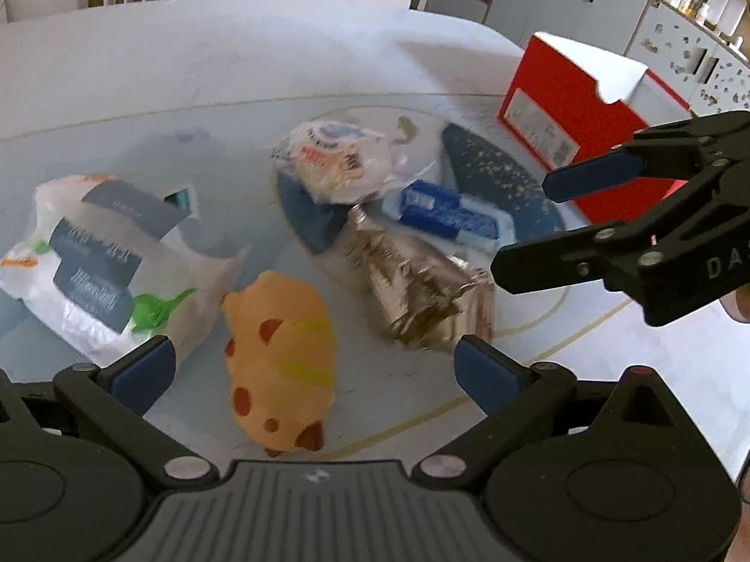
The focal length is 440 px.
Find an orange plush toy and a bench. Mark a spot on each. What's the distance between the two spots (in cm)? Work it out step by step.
Orange plush toy: at (283, 360), depth ≈ 17.1 cm
Bench: at (204, 57), depth ≈ 42.3 cm
Gap across the image ≈ 26.3 cm
Depth gap = 42.3 − 17.1 = 25.2 cm
Distance = √(gap across the image² + depth gap²) = √(26.3² + 25.2²) = 36.4 cm
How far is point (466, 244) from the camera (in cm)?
29.4
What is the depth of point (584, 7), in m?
1.72
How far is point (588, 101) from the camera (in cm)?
32.2
